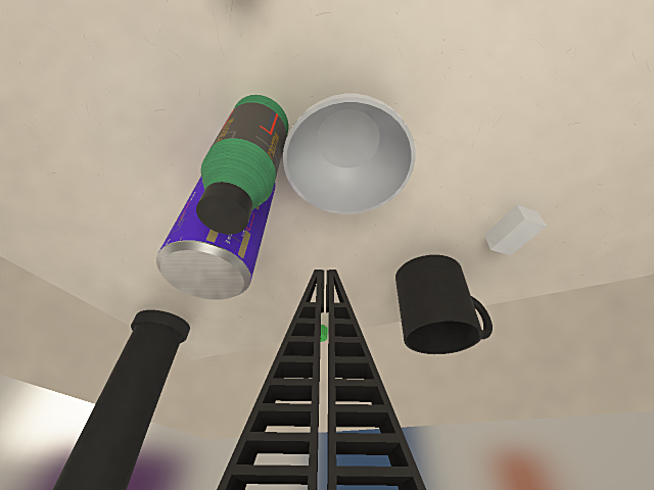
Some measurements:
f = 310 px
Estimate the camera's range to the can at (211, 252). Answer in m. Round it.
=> 0.20 metres
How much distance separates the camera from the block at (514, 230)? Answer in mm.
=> 307 millimetres
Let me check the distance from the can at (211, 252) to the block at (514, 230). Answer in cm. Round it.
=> 29 centimetres
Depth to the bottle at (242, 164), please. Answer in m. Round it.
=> 0.18 metres
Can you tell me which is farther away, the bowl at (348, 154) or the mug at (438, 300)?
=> the mug
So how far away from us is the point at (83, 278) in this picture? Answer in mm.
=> 439 millimetres
